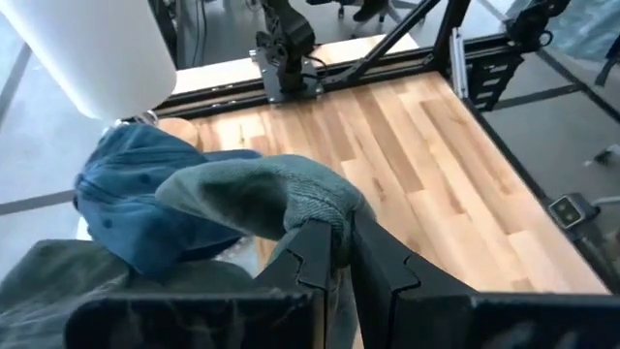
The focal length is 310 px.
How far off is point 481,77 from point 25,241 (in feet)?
6.89

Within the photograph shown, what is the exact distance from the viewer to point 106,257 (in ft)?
0.87

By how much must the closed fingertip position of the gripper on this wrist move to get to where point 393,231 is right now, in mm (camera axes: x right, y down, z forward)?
(131, 74, 435)

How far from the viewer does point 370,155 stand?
0.64m

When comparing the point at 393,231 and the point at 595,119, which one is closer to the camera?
the point at 393,231

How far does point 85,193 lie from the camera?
0.31 meters

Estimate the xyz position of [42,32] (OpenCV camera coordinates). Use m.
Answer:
(-0.314, -0.169, 0.361)

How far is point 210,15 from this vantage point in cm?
255.7

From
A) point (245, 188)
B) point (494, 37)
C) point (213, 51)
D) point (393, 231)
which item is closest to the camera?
point (245, 188)

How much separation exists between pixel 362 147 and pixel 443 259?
10.46 inches

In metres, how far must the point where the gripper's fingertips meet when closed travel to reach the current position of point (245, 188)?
0.04

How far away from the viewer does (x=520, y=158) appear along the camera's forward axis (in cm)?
63.0

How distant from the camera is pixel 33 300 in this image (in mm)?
226

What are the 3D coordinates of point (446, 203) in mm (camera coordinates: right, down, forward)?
(245, 46, 572)

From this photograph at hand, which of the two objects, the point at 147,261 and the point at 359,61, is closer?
the point at 147,261

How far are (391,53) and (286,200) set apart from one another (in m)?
0.80

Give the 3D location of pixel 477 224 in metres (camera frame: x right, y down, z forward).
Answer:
(0.288, 0.082, 0.546)

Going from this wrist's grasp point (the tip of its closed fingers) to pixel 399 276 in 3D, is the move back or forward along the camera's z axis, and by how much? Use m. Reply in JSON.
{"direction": "back", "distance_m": 0.046}

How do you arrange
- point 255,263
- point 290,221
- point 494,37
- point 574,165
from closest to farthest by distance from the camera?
point 290,221 < point 255,263 < point 494,37 < point 574,165

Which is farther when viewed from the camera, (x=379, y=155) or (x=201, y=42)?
(x=201, y=42)

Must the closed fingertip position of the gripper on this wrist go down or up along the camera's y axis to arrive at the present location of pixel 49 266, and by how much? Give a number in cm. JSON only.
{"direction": "down", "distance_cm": 5.1}

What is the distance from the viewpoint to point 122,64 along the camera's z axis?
42.5 centimetres

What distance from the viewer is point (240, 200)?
12.2 cm

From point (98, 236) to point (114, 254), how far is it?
3.0cm

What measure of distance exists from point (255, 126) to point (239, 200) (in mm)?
602

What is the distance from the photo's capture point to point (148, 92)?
470 millimetres

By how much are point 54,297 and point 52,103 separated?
2.59 metres
